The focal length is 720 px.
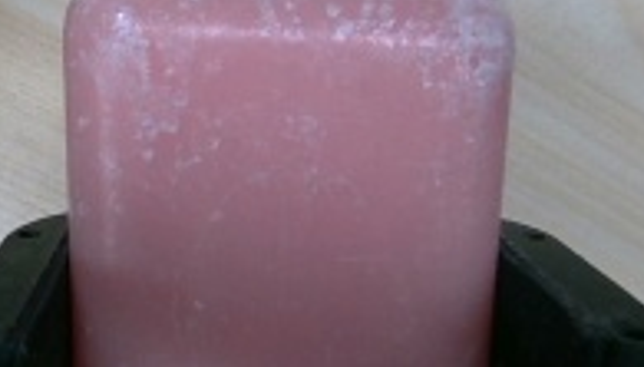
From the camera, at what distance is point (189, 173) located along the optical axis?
0.224 ft

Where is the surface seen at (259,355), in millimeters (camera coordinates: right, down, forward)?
(-6, 17, 71)

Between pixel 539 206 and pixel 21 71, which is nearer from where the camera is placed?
pixel 21 71

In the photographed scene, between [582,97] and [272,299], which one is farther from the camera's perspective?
[582,97]

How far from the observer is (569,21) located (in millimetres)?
178

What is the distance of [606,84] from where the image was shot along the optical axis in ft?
0.595

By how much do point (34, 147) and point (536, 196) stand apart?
121 millimetres

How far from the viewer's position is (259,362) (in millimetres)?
71

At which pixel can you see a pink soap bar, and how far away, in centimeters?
[282, 272], 7.1 centimeters

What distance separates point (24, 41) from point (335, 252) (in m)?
0.121

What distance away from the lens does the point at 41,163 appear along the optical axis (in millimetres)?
165

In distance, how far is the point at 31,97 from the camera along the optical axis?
0.162 meters

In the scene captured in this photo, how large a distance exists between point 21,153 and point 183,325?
0.112m

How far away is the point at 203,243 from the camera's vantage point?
6.9cm

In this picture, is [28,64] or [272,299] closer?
[272,299]

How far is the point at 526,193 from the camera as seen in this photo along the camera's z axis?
182 millimetres

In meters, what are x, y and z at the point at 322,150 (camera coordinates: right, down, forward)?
(0.000, -0.003, 0.070)

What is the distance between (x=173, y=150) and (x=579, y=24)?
0.136 metres
